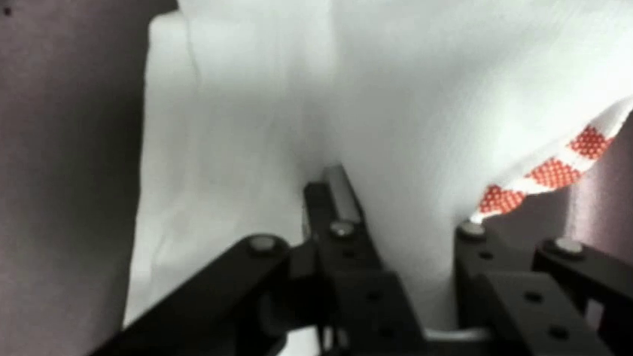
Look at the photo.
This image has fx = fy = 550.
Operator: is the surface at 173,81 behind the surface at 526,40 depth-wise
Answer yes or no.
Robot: Yes.
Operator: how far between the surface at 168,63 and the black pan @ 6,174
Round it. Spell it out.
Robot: Two inches.
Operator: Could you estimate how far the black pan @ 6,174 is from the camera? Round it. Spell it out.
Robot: Six inches.
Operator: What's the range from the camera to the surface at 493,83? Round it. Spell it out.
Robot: Five inches.
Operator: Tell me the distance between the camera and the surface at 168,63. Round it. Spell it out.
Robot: Six inches.
